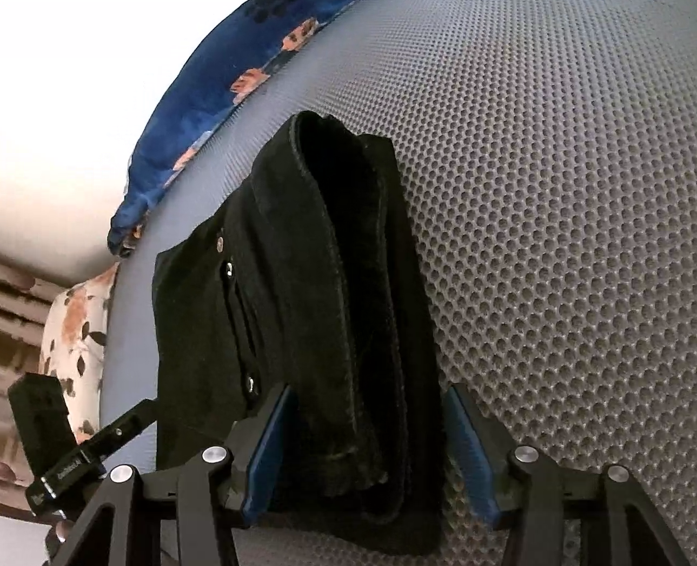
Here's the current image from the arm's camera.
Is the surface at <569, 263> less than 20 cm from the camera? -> yep
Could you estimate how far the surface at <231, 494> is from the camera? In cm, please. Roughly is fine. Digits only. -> 6
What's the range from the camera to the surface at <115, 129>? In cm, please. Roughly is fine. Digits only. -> 50
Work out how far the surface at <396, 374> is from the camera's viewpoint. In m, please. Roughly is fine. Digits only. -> 0.11
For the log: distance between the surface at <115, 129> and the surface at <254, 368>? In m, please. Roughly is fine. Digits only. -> 0.65
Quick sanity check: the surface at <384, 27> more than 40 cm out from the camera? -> nope
